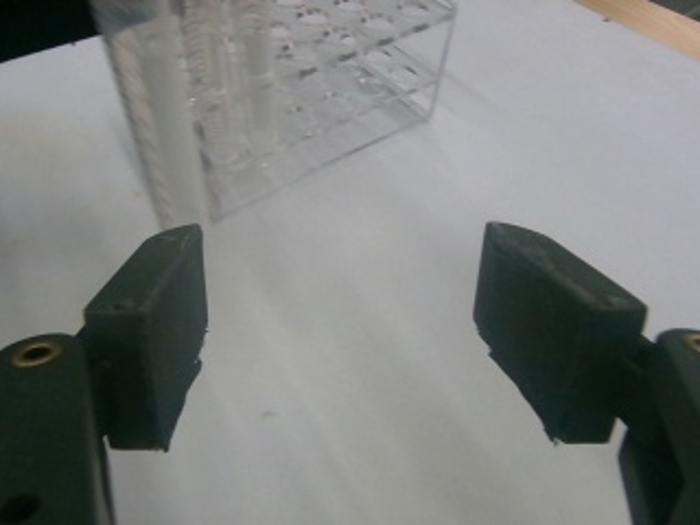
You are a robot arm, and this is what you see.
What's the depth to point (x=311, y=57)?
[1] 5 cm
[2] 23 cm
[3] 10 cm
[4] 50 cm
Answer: [2] 23 cm
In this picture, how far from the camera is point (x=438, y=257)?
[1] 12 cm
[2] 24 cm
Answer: [2] 24 cm
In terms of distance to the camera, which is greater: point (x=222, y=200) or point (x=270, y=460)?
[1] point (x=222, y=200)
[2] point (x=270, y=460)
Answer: [1] point (x=222, y=200)
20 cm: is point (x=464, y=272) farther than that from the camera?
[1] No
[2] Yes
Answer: [2] Yes
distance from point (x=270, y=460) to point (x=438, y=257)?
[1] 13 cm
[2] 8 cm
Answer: [1] 13 cm
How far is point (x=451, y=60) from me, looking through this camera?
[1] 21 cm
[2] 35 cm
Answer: [2] 35 cm
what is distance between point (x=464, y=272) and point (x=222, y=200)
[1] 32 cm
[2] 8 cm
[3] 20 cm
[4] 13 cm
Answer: [4] 13 cm
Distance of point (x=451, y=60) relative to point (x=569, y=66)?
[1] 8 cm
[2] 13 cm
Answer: [1] 8 cm
